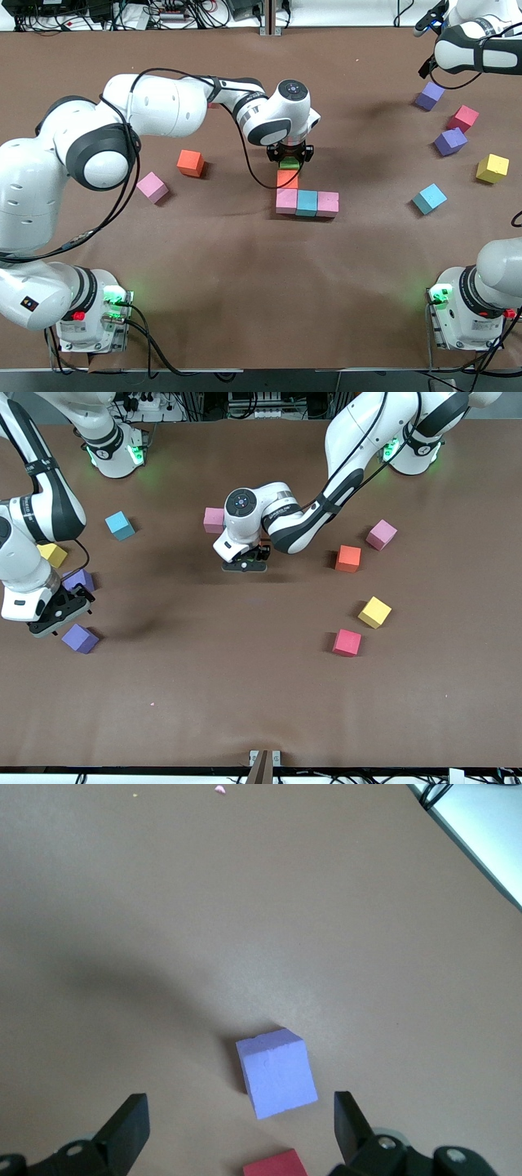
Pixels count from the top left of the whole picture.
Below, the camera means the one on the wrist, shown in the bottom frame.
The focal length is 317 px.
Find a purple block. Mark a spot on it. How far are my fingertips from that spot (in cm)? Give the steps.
Where the fingertips would meet: pixel (241, 1096), depth ≈ 16.4 cm
Purple block: pixel (277, 1072), depth ≈ 28.4 cm
Ahead = object depth - fingertip depth = 28.4 - 16.4 = 12.0 cm
Right of the fingertips ≈ 2.4 cm
Down from the fingertips ≈ 2.2 cm
Distance = √(ahead² + right² + down²) = √(12.0² + 2.4² + 2.2²) = 12.4 cm
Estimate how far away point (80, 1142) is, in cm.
10.7
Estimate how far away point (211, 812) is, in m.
0.321
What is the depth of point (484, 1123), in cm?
39.3
